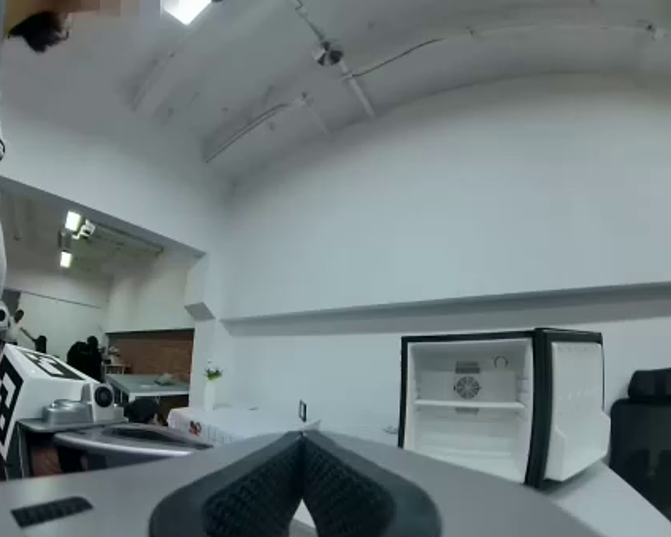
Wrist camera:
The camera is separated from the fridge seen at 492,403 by sixty-five centimetres.
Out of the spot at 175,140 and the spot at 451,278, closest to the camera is the spot at 451,278.
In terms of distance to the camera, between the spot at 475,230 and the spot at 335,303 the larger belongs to the spot at 335,303.
